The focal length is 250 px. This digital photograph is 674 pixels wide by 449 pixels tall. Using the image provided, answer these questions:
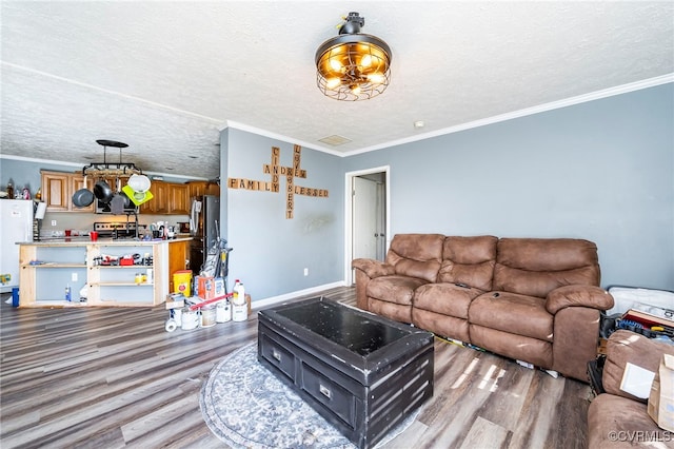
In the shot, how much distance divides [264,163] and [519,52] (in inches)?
119

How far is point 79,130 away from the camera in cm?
352

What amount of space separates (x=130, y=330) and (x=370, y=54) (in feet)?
11.7

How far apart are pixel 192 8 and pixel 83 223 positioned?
20.4 feet

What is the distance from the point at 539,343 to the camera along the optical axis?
2.00 metres

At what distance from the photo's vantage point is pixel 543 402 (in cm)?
169

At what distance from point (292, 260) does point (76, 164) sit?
517 centimetres

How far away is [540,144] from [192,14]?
348cm

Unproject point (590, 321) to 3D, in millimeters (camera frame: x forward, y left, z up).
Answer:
(1807, -1801, -693)

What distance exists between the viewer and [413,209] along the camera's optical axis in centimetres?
393

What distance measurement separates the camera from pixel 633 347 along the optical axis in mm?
1148

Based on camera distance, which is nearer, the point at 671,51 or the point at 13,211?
the point at 671,51

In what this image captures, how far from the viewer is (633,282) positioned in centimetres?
239

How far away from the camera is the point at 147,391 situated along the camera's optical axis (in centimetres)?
178

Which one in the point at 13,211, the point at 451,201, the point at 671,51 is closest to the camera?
the point at 671,51

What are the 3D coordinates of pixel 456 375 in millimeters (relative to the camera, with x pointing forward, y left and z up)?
(2014, -947, -1198)

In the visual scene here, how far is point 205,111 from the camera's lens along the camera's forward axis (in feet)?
9.78

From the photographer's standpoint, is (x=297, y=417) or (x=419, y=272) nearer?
(x=297, y=417)

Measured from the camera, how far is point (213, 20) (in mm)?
1644

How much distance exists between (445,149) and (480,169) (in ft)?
1.83

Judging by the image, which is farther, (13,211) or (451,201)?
(13,211)

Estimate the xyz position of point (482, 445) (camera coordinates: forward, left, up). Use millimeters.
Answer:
(1358, -780, -1180)

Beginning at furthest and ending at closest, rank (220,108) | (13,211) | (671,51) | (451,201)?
1. (13,211)
2. (451,201)
3. (220,108)
4. (671,51)
